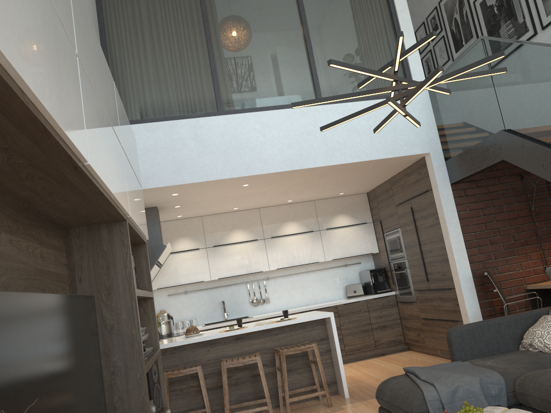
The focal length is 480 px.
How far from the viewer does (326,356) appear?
5046 mm

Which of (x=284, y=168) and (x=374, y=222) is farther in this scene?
(x=374, y=222)

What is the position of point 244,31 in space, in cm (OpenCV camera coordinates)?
(-35, -199, 543)

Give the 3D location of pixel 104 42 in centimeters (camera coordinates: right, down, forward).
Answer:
(-183, -176, 511)

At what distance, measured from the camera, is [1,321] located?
118cm

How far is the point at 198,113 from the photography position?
5153 millimetres

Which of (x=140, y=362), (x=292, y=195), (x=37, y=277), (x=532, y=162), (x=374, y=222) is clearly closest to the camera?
(x=37, y=277)

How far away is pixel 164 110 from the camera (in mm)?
5097

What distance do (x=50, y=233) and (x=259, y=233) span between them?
4.95 meters

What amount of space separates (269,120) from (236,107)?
0.39 metres

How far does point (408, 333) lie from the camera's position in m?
6.71

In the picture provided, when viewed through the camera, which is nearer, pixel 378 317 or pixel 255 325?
pixel 255 325

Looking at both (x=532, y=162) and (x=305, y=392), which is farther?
(x=305, y=392)

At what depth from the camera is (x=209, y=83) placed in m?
5.24

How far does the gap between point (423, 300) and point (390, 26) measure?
3427 millimetres

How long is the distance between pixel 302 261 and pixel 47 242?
520cm

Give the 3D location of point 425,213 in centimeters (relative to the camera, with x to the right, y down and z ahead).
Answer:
(181, 9, 575)

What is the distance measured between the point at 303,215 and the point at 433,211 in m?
2.19

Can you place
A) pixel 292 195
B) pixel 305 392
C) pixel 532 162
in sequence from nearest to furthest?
pixel 532 162, pixel 305 392, pixel 292 195

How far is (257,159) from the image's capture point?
511cm

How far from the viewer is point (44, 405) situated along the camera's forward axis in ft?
4.60

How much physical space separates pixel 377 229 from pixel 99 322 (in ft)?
17.9

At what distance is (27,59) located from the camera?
39.9 inches
